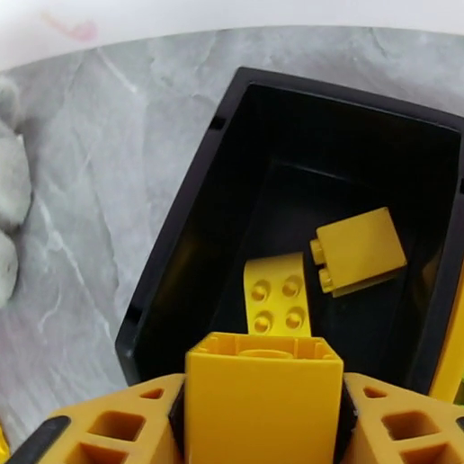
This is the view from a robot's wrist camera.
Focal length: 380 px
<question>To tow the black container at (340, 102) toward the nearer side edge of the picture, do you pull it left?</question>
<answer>No.</answer>
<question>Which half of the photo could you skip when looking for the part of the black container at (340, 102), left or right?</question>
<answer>Left.</answer>
